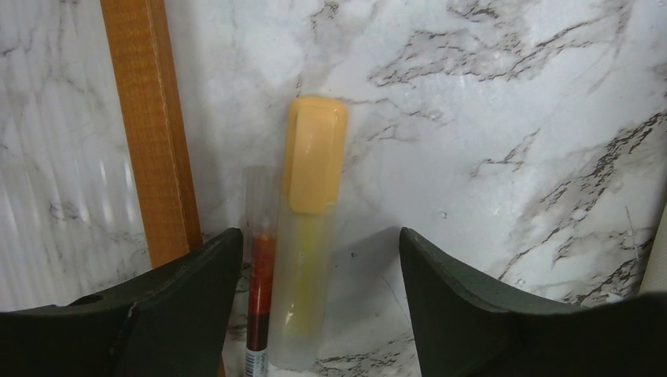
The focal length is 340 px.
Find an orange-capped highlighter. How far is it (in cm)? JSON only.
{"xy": [307, 236], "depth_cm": 13.9}
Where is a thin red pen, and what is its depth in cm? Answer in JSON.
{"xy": [259, 290], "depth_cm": 14.4}
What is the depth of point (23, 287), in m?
0.154
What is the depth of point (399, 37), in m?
0.137
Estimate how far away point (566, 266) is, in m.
0.155
